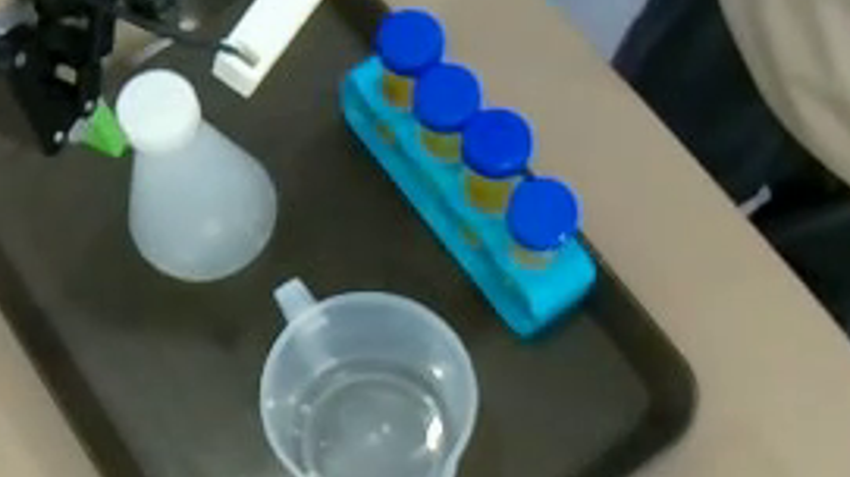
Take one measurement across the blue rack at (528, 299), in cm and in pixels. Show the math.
True size: about 17.7 cm
Edges: (344, 83), (571, 309)
Size in pixels = sqrt((571 - 344)^2 + (309 - 83)^2) = 320 px
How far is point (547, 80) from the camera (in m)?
0.674
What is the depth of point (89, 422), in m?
0.605
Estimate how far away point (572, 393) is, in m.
0.601
